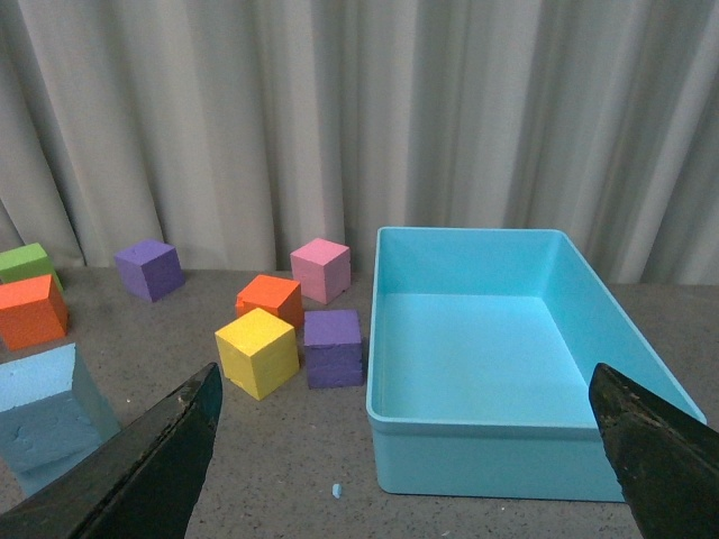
* **camera range to the surface at column 262, row 224 (mm):** 677
* **the surface at column 664, row 180 distance from viewpoint (mm):** 618
* **the surface at column 691, row 389 vs the surface at column 397, row 515 nearer:** surface at column 397, row 515
* **the surface at column 542, row 108 → the surface at column 54, row 370 length (mm):** 631
* **the surface at column 370, row 496 z-depth (mm):** 366
* **camera proximity the surface at column 54, row 370 vs the surface at column 542, row 108:** surface at column 54, row 370
* **measured distance the surface at column 691, row 389 to the surface at column 370, row 496 (mm):** 375
